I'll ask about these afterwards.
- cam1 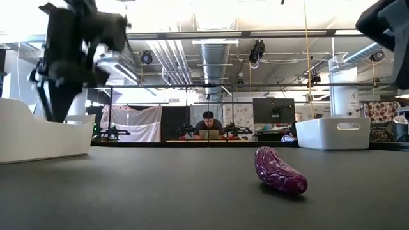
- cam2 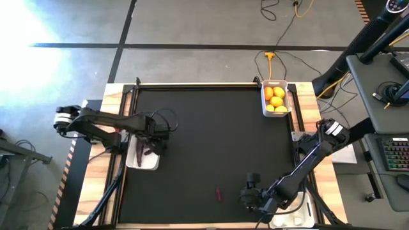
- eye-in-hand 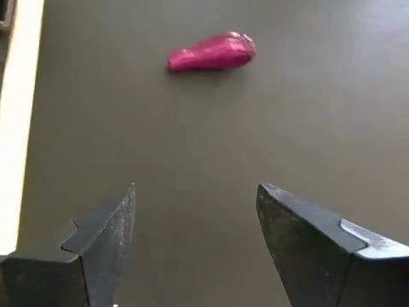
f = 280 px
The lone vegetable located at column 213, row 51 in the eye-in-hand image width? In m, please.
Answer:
Just about 0.022m.
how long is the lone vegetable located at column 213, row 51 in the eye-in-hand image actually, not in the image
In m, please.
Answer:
I'd say 0.061m.
